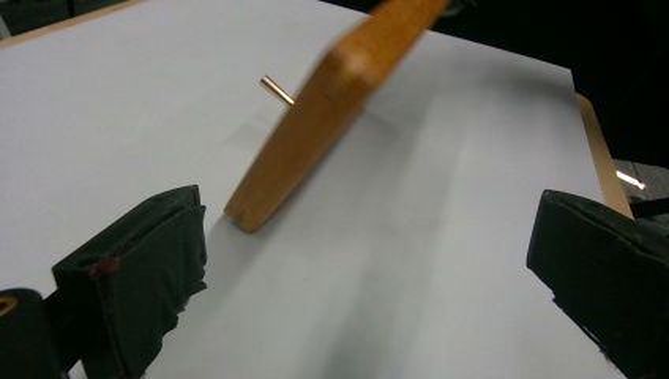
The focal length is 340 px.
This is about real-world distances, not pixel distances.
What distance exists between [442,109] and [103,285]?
0.312 metres

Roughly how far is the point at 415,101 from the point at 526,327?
21.5 centimetres

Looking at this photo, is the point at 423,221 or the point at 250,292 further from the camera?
the point at 423,221

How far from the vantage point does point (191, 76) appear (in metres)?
0.301

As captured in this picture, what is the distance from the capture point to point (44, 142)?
22.2cm

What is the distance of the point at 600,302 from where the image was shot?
0.224 ft

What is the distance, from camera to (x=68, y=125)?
23.6 centimetres

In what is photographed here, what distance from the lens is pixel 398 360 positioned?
0.511 feet

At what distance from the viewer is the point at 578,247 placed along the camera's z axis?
0.238 feet

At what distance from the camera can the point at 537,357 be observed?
16.5cm

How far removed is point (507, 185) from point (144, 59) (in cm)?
33.0

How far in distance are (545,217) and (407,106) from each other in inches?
9.81

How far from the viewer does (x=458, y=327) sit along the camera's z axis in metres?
0.171

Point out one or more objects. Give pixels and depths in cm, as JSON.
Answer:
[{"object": "block", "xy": [332, 119], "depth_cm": 13.1}]

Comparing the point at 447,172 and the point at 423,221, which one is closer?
the point at 423,221

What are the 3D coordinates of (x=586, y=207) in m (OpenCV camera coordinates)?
(0.055, 0.004, 0.074)

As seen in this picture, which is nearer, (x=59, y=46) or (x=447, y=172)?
(x=447, y=172)

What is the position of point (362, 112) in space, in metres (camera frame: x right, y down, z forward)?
(0.024, -0.066, 0.296)
